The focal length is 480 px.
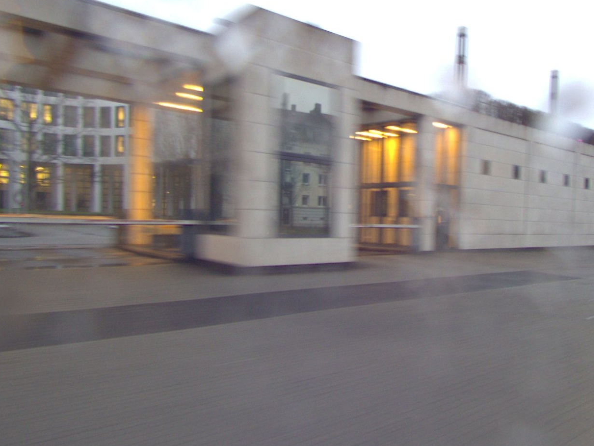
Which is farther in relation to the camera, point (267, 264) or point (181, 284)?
point (267, 264)

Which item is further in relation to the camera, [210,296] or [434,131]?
[434,131]

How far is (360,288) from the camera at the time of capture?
28.8 feet

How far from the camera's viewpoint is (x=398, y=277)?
10672 mm

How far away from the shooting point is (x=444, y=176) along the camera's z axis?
18.1 m

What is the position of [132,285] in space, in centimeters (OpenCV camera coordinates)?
(-281, 104, 859)

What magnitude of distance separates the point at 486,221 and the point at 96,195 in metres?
57.7

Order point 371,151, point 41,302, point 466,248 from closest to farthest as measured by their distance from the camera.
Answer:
point 41,302
point 466,248
point 371,151

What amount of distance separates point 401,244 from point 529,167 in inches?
278

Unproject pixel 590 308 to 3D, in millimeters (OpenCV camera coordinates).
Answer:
(4939, 1389, 7545)

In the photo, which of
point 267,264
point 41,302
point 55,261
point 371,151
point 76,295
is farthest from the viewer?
point 371,151

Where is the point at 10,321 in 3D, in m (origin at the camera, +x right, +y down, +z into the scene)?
(-3.36, 1.12, 6.04)

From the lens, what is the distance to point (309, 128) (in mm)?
11320

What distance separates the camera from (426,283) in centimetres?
974

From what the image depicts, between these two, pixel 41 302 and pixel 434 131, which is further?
pixel 434 131

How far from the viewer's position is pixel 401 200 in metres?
18.0

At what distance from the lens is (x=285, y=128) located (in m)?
10.9

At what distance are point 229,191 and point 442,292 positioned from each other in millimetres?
5016

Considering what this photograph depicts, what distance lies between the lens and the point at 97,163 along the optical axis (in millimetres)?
65841

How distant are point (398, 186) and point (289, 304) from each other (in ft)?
38.1

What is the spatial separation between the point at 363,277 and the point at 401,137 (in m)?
12.5

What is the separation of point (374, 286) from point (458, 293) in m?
1.59

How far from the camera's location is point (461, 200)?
18531 mm
